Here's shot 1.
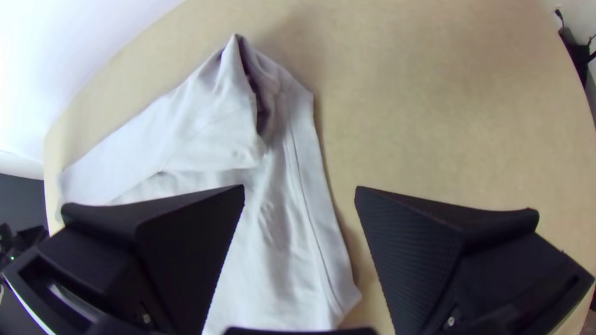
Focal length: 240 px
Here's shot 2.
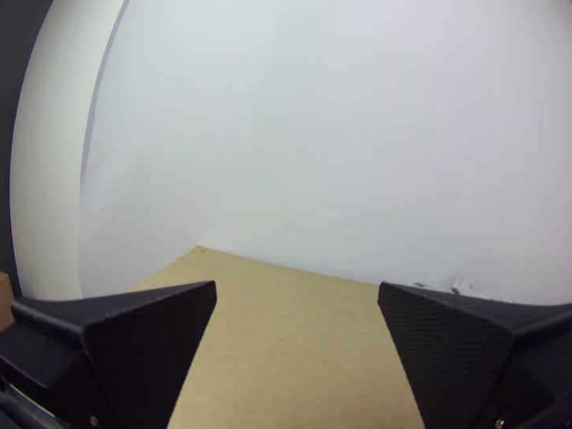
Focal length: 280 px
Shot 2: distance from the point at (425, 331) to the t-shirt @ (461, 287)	623 mm
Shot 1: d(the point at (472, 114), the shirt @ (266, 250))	205 mm
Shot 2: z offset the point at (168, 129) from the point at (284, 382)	325 mm
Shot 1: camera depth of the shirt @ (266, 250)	200 mm
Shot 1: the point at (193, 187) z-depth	226 mm
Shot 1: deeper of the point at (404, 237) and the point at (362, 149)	the point at (362, 149)
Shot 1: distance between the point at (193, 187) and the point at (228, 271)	90 mm
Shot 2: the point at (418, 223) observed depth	544 mm
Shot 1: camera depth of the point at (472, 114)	153 mm
